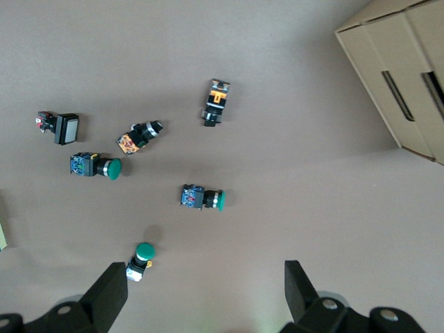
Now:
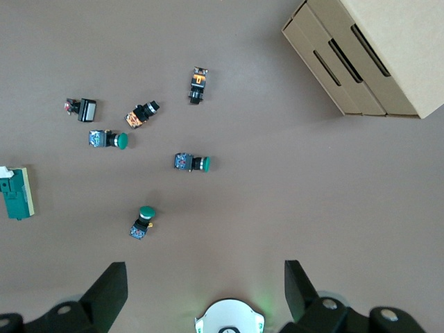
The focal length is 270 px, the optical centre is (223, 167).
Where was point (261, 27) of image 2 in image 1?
[306, 25]
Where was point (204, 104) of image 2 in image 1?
[221, 126]
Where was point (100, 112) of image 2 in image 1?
[85, 129]
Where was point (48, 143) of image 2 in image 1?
[18, 166]
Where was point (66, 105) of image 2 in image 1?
[39, 121]
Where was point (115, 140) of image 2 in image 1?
[104, 169]
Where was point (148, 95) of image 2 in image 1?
[147, 110]
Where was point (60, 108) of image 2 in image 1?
[30, 123]
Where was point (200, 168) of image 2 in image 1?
[212, 206]
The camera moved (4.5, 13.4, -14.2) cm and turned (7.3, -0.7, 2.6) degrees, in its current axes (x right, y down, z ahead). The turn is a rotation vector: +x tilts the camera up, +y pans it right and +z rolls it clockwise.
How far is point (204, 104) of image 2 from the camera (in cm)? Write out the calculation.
Same point in image 1: (221, 126)
Lens distortion: small
Without the rotation = (221, 126) rotated by (-7.3, 0.7, -2.6) degrees = (223, 161)
Parallax in y = 161 - 104 = 57 px
Pixels from centre = 161 - 167 = -6 px
Depth = (focal length · move down - pixels from centre · move ahead) / parallax = (270 · 13.4 - (-6) · (-14.2)) / 57 = (3618 - 85.2) / 57 = 3532.8 / 57 = 62.0 cm
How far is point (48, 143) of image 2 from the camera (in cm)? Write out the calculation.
Same point in image 1: (18, 166)
Lens distortion: small
Without the rotation = (18, 166) rotated by (-7.3, 0.7, -2.6) degrees = (22, 210)
Parallax in y = 210 - 143 = 67 px
Pixels from centre = 210 - 167 = 43 px
Depth = (focal length · move down - pixels from centre · move ahead) / parallax = (270 · 13.4 - 43 · (-14.2)) / 67 = (3618 - (-610.6)) / 67 = 4228.6 / 67 = 63.1 cm
